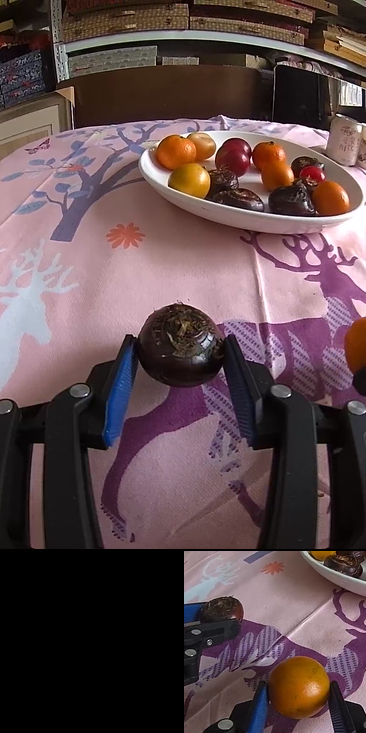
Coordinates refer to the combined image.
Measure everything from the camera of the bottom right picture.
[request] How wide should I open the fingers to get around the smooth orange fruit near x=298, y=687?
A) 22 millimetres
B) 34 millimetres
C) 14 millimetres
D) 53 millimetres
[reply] B) 34 millimetres
